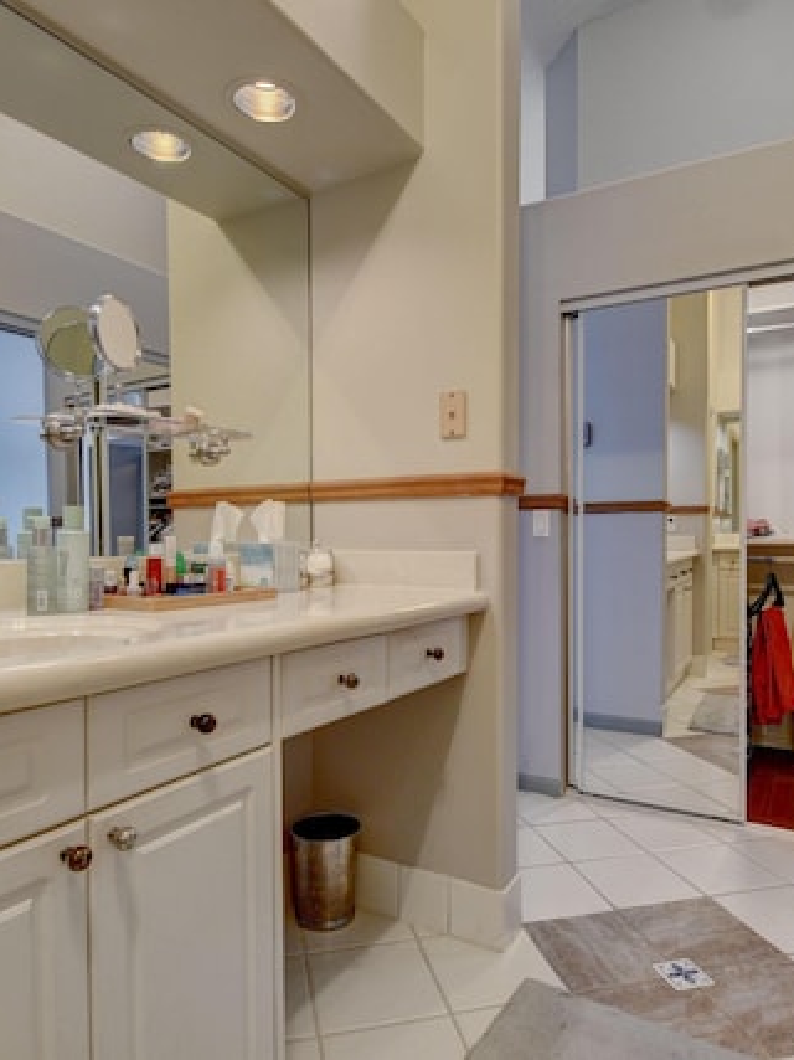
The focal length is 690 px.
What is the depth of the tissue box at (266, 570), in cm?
180.5
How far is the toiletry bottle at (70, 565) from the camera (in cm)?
138.8
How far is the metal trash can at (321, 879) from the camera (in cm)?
183.2
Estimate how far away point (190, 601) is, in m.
1.506
